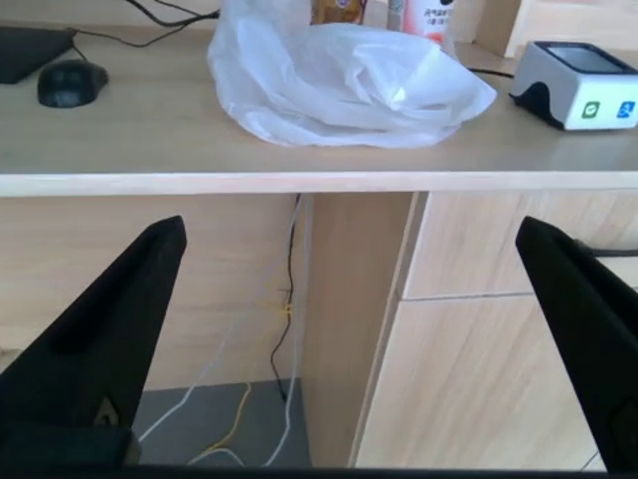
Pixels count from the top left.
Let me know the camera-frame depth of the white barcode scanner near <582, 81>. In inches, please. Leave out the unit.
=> 16.9
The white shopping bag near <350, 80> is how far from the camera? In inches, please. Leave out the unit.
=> 10.9
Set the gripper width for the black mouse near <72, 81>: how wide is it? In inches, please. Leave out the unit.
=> 2.5
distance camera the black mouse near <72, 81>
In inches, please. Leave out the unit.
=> 15.9
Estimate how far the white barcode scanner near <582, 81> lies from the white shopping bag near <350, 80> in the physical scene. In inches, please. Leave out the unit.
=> 11.4
